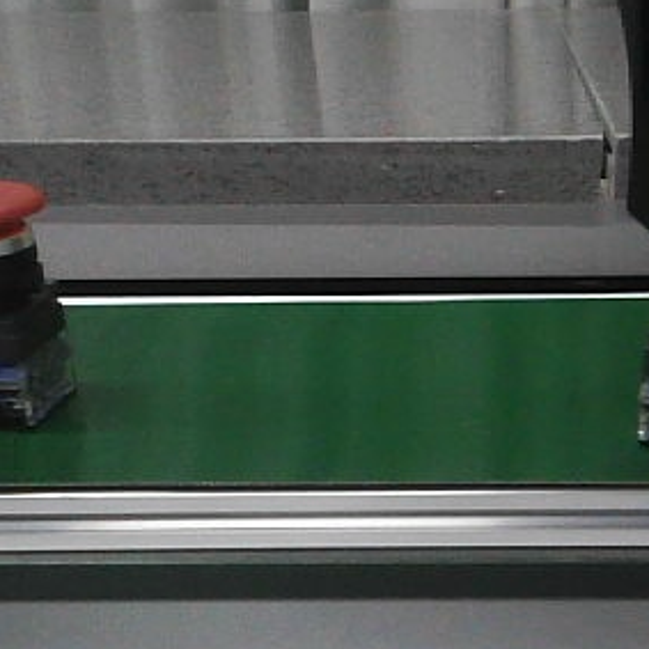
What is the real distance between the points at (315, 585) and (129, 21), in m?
1.052
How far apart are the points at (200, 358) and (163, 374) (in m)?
0.019
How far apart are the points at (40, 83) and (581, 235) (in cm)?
85.7
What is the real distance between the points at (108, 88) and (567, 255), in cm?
85.7
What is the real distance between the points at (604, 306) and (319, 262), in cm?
27.9
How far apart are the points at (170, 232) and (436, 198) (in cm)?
16.4
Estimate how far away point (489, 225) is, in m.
0.681
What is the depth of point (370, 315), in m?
0.462
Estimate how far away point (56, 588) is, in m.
0.409
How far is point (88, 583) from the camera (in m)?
0.412
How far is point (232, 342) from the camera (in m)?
0.438
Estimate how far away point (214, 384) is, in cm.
40.4
